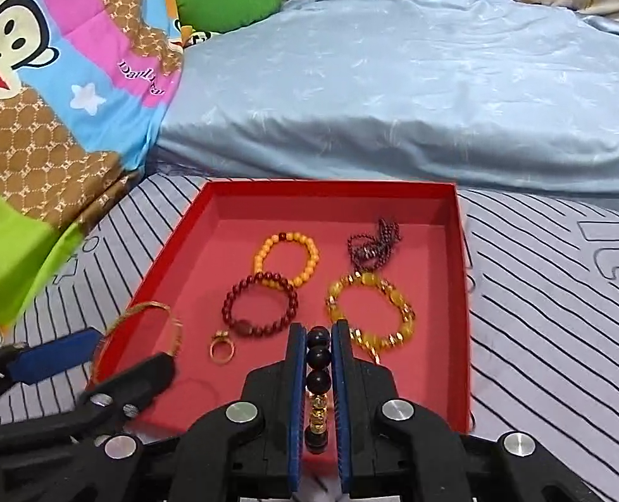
1. Relative to the camera, is the blue pillow near x=445, y=99 farther off than the striped grey bedcover near x=603, y=320?
yes
2. Let me know the depth of the spot at pixel x=606, y=175.
389 mm
3. camera to the spot at pixel x=558, y=219 distance pls
338 mm
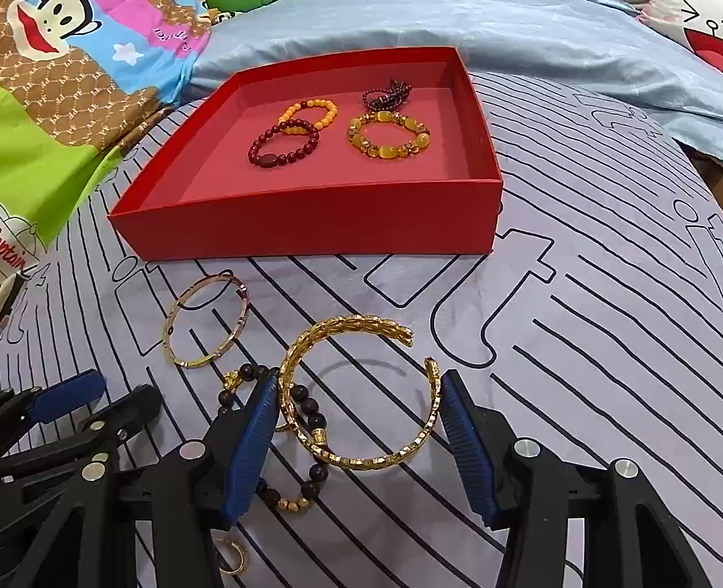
4. Relative to the camera, is the open gold cuff near x=358, y=395 farther off than the red tray near x=312, y=234?
no
5. Let me know the depth of the pale sheet near x=616, y=343.
145 mm
6. camera to the spot at pixel x=204, y=140 distance pls
292 mm
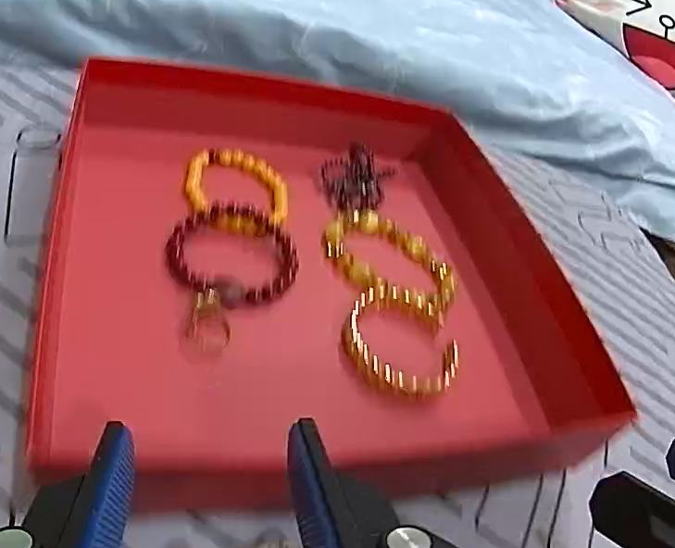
7. Relative to the camera, is the face pillow near x=663, y=28 farther off than the spot at pixel x=1, y=171?
yes
8. Let me know the depth of the red tray near x=114, y=280.
242 mm
9. camera to the spot at pixel x=366, y=508 distance pls
91 mm
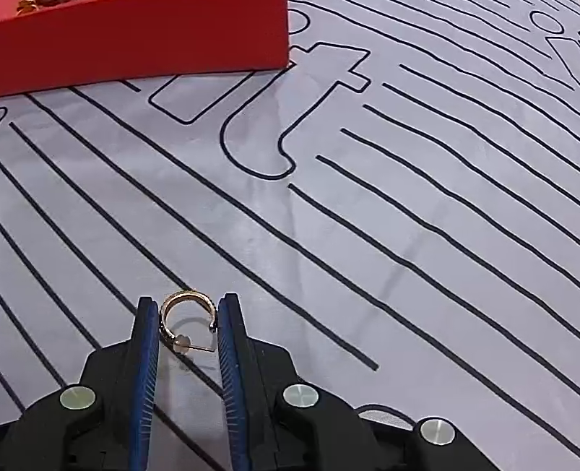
10. Relative to the camera, is the spot at pixel x=331, y=420 farther off than the spot at pixel x=313, y=320?
no
11. Let me know the depth of the spot at pixel x=77, y=415.
69 mm
12. camera to the spot at pixel x=359, y=230 distance pls
166 mm
